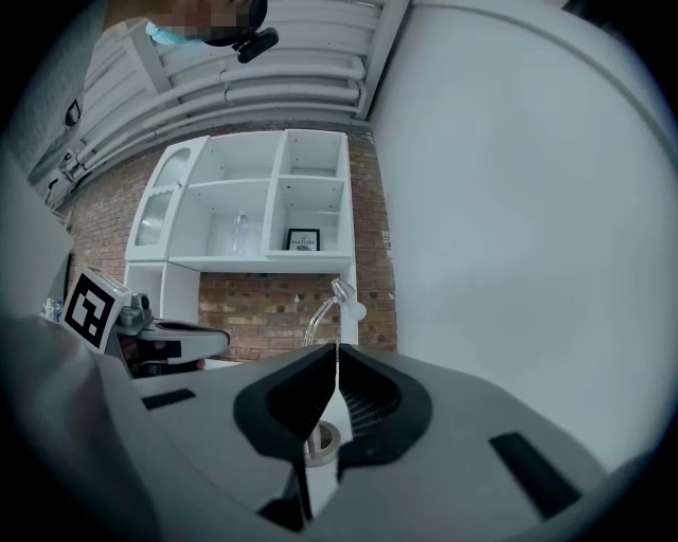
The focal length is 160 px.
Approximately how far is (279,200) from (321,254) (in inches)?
11.56

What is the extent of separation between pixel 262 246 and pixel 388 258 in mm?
665

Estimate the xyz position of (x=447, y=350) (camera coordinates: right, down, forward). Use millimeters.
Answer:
(381, 293, 472)

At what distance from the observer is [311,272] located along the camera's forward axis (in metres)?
0.736

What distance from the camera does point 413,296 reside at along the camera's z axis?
0.694m

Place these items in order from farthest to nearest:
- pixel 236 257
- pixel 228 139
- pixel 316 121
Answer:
pixel 316 121 > pixel 228 139 > pixel 236 257

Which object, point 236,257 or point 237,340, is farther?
point 237,340

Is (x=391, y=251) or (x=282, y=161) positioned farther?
(x=391, y=251)

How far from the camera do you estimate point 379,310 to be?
0.823 metres

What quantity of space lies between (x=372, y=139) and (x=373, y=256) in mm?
1024

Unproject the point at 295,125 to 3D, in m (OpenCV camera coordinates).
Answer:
(-0.363, -1.139, 0.988)

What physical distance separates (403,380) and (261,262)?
53.4 centimetres

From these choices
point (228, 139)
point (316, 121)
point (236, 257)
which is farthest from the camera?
point (316, 121)

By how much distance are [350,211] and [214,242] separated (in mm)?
679

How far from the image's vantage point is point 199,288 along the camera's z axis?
2.220ft

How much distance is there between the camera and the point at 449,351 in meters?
0.462

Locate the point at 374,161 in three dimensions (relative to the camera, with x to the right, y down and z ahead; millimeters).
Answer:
(246, -788, 1028)

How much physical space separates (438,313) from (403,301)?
0.787 ft

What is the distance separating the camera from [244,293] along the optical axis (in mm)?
719

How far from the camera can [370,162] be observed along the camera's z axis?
101.7 centimetres

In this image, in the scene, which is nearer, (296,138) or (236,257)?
(236,257)

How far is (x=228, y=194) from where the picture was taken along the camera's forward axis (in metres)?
0.567

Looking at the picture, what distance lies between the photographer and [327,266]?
23.60 inches
